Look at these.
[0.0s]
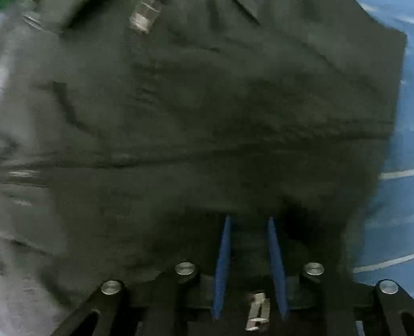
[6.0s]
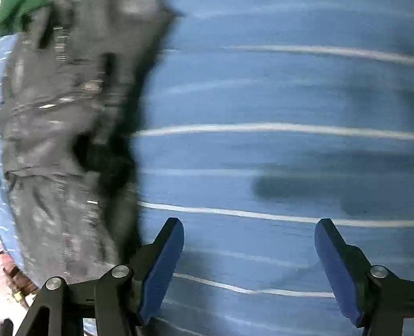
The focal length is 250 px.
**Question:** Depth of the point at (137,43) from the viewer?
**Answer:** Roughly 18.6 cm.

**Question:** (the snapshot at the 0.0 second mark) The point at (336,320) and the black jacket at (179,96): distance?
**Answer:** My estimate is 11.7 cm.

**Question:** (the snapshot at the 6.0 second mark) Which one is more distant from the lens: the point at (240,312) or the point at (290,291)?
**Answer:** The point at (240,312), I'd say.

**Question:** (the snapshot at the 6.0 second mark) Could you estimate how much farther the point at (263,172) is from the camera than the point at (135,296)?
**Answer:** Around 8.4 cm deeper.

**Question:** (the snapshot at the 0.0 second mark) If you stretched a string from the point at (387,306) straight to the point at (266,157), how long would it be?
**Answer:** 8.6 cm or so.

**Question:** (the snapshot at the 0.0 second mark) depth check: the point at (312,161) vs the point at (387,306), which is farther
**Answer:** The point at (312,161).

